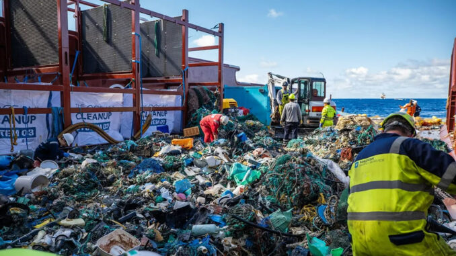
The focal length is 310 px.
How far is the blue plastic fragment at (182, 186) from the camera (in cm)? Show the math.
Edge pixels: (173, 185), (192, 185)
True size: about 31.7 cm
Size in the image = 192 - 173 = 19 px
Depth = focal length * true size / size in the image = 310 * 31.7 / 19 = 517.2 cm
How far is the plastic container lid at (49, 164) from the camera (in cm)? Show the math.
Edge pixels: (39, 165), (59, 167)
True size: about 38.1 cm
Size in the image = sqrt((59 - 39)^2 + (167 - 165)^2) = 20 px
Depth = focal length * true size / size in the image = 310 * 38.1 / 20 = 590.5 cm
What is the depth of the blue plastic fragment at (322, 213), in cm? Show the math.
Edge pixels: (323, 204), (325, 224)
True size: about 27.6 cm
Size in the image = sqrt((325 - 323)^2 + (224 - 204)^2) = 20 px
Depth = focal length * true size / size in the image = 310 * 27.6 / 20 = 427.8 cm
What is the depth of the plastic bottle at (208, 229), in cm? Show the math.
Edge pixels: (191, 230), (222, 228)
True size: about 36.3 cm
Size in the image = sqrt((222 - 191)^2 + (230 - 228)^2) = 31 px
Depth = focal length * true size / size in the image = 310 * 36.3 / 31 = 363.0 cm
